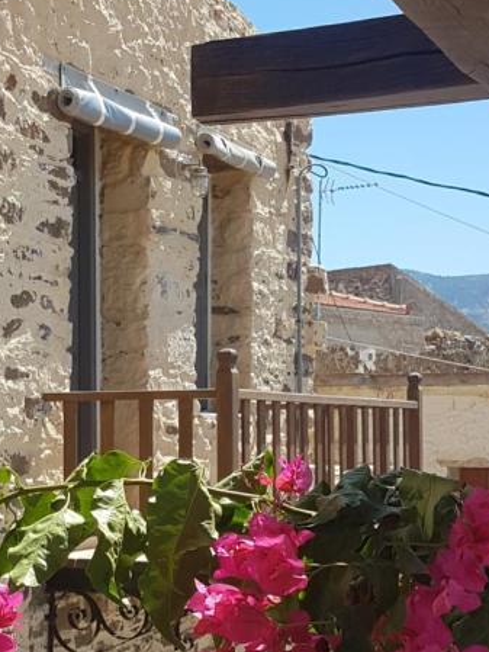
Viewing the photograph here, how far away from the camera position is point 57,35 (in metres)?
5.65

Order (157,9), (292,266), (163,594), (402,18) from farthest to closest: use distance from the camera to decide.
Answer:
(292,266), (157,9), (402,18), (163,594)

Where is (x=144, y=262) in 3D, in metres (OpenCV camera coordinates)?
(-0.50, -0.32, 6.20)

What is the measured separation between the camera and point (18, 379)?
17.2 ft

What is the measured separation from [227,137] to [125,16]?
45.9 inches

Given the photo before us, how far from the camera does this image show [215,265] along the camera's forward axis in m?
7.47

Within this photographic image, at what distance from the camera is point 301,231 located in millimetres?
8065

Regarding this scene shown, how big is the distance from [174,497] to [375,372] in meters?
11.3

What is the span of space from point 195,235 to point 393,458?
160cm

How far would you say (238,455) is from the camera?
520 cm

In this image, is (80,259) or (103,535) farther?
(80,259)

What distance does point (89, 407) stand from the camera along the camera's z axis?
588cm

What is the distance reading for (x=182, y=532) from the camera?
2.00 meters

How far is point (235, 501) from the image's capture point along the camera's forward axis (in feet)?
6.95

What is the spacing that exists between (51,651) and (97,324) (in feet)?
5.28

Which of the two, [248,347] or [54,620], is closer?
[54,620]

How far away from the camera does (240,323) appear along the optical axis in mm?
7354

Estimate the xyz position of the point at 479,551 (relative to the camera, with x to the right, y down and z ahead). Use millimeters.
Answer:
(331, 317, 1741)

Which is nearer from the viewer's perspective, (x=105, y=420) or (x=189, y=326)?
(x=105, y=420)

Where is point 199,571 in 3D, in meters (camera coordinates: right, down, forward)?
(-0.07, 0.40, 2.00)

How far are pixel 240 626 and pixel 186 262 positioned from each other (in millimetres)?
4902

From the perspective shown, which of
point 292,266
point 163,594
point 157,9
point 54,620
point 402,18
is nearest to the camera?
point 163,594

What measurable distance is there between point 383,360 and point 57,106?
8.26 m
